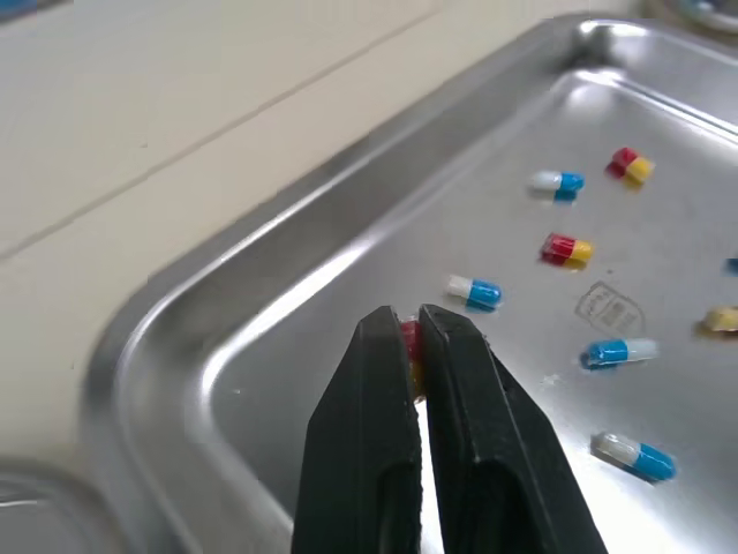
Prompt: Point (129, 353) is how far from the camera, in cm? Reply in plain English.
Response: In camera coordinates, point (129, 353) has a depth of 12.4cm.

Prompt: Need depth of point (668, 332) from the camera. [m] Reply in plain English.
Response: In this image, the depth of point (668, 332) is roughly 0.155m.

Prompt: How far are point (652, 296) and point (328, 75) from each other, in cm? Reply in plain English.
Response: The distance from point (652, 296) to point (328, 75) is 19.0cm.

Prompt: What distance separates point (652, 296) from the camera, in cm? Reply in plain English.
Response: The depth of point (652, 296) is 16.4cm.

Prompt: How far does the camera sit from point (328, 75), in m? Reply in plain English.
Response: The depth of point (328, 75) is 0.246m.

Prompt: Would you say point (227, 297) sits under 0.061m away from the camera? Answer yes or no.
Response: No.

